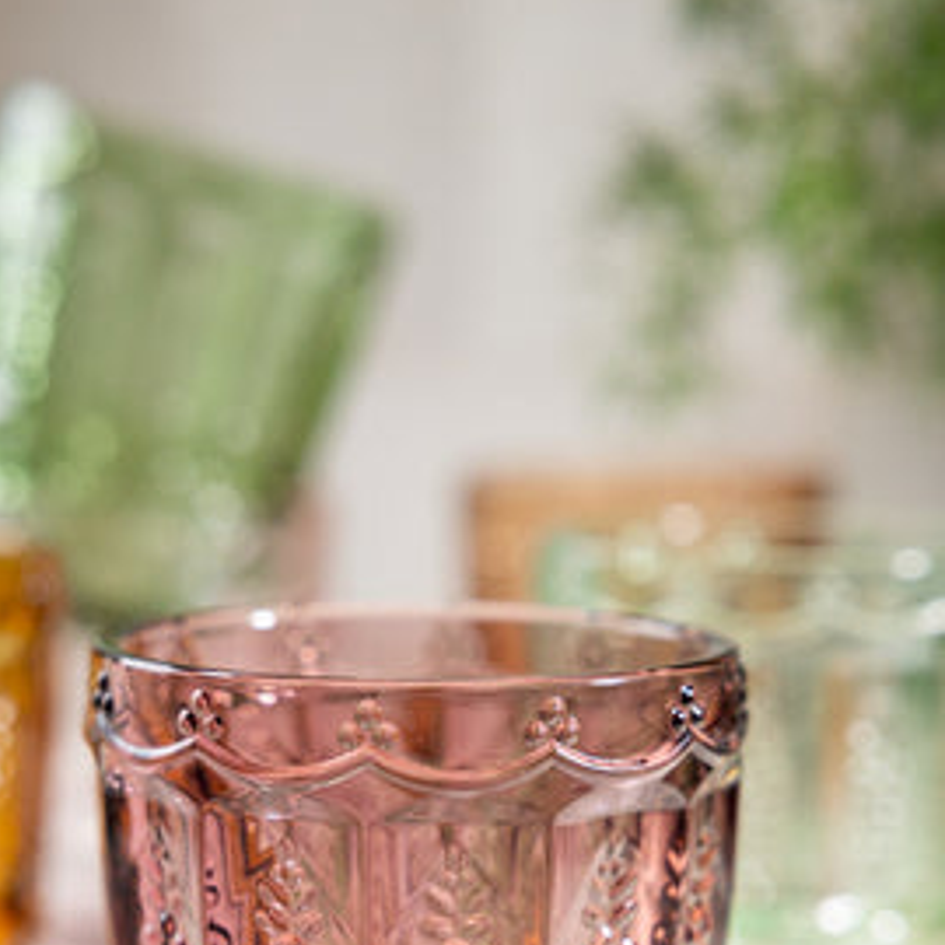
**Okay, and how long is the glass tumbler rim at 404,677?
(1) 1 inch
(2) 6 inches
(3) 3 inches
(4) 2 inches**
(3)

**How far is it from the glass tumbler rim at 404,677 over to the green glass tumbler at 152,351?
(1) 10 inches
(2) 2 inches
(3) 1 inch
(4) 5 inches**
(1)

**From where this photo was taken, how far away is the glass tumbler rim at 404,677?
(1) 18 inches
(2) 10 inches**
(1)

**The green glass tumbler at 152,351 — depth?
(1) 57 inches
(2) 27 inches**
(2)

